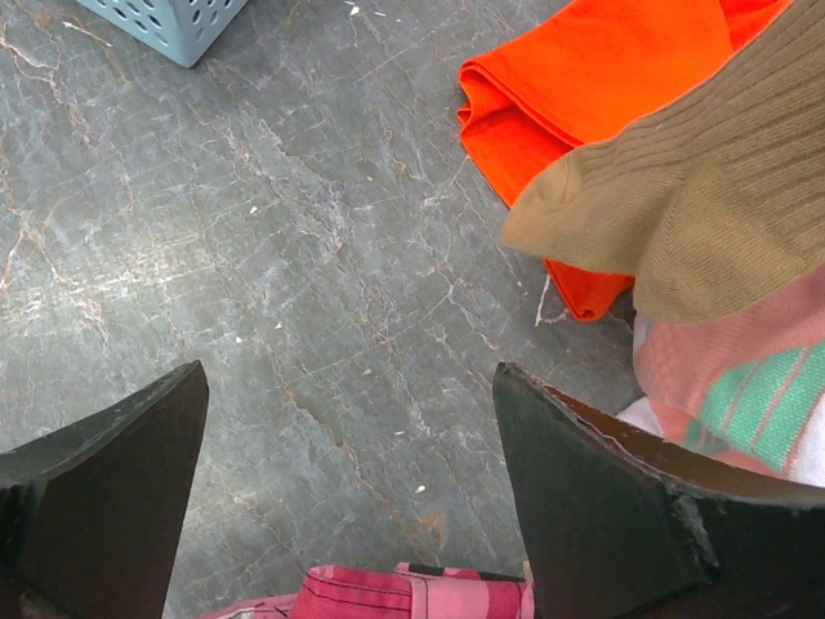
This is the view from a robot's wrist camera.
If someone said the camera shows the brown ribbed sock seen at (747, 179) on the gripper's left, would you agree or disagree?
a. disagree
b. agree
a.

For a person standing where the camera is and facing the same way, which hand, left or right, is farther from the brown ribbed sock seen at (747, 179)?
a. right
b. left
b.

